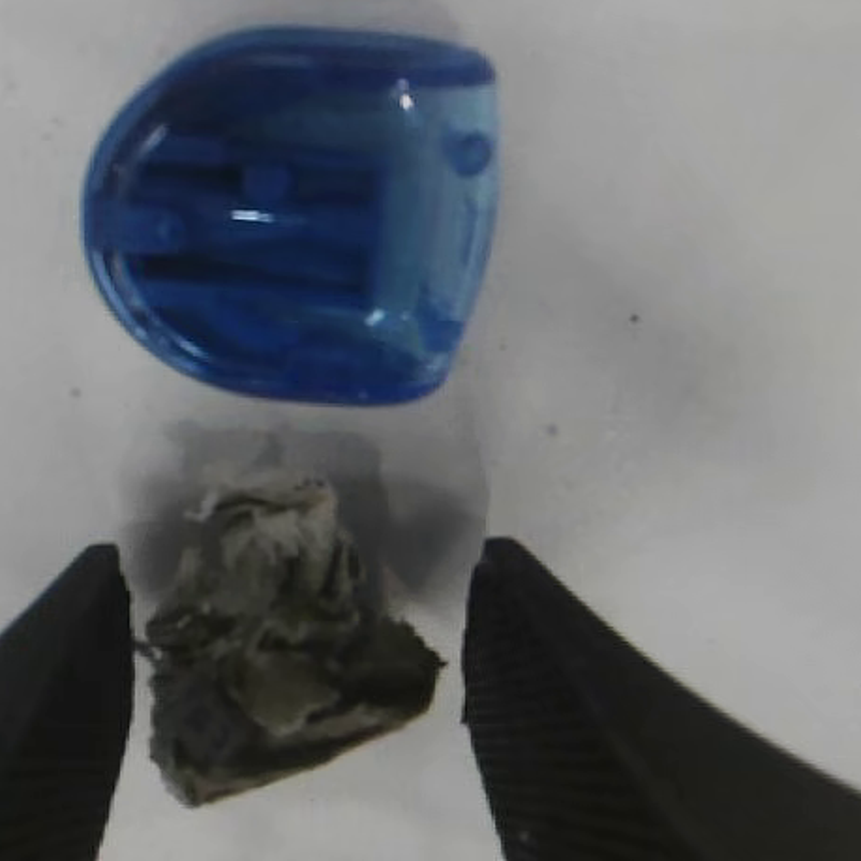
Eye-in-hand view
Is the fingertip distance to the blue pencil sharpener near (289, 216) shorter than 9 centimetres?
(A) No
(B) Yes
B
